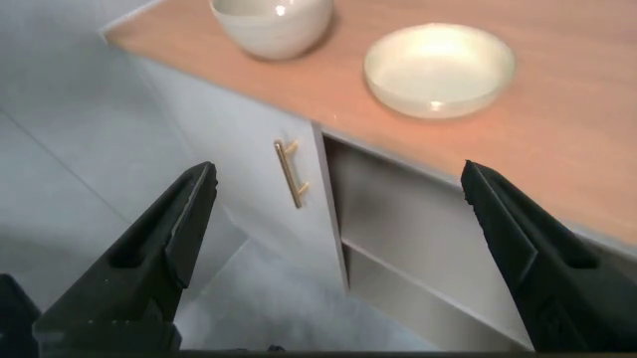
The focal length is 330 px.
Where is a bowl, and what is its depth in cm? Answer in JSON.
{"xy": [275, 28], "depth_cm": 32.8}
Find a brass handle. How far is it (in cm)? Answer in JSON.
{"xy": [284, 150], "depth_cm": 42.4}
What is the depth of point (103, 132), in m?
0.61
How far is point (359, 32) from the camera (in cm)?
42.5
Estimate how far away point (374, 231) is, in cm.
64.5
